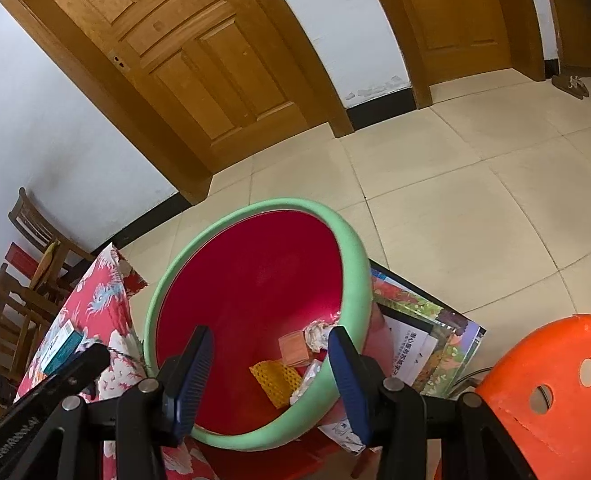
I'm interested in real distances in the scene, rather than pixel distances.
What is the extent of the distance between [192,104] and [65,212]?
117.2 centimetres

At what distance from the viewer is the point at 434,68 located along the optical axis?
1149 mm

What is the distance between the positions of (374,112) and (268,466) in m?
1.35

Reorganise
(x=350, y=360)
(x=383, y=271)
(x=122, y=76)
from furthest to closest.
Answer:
(x=122, y=76) > (x=383, y=271) > (x=350, y=360)

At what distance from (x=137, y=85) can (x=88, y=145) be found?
1.398ft

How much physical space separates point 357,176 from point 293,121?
587mm

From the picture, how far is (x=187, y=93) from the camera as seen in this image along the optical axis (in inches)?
48.78

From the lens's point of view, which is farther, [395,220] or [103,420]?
[395,220]

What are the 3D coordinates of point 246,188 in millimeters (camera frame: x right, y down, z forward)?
(-247, -266, 1386)

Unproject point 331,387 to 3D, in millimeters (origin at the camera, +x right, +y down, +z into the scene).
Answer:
(23, 87, 148)

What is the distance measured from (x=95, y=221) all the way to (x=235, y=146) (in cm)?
109.6

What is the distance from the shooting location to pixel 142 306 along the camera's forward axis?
1.22 metres

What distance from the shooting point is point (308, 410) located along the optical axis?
0.14m

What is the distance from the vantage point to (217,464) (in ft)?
0.61

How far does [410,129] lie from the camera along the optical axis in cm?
110.2

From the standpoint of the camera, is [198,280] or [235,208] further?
[235,208]

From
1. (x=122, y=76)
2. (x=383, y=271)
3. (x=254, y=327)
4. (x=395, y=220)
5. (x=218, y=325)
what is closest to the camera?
(x=218, y=325)

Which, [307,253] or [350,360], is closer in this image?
[350,360]

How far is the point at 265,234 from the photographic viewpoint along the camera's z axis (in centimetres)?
32.0

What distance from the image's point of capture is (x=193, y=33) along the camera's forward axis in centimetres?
99.6

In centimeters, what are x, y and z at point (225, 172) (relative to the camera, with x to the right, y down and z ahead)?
(-41.2, -40.9, 159.4)

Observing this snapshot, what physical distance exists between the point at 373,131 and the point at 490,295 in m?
0.91

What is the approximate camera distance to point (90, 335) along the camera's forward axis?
0.932 ft
